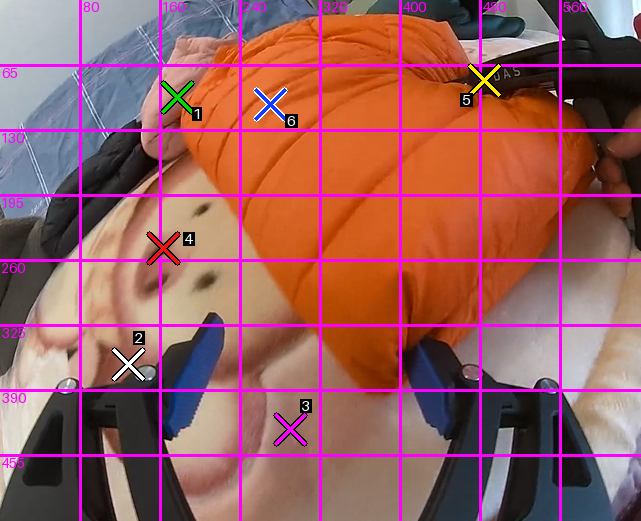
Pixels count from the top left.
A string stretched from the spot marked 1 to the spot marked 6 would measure 10.0 inches.
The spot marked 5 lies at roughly 4.8 inches from the camera.
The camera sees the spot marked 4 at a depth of 8.7 inches.
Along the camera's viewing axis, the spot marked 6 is 6.1 inches out.
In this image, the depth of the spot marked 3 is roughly 4.3 inches.
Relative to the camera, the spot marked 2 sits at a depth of 6.1 inches.
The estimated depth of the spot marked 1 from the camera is 12.2 inches.
